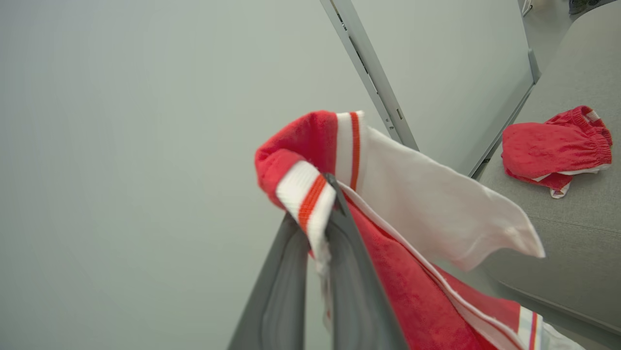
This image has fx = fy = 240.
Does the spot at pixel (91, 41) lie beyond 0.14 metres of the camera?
yes
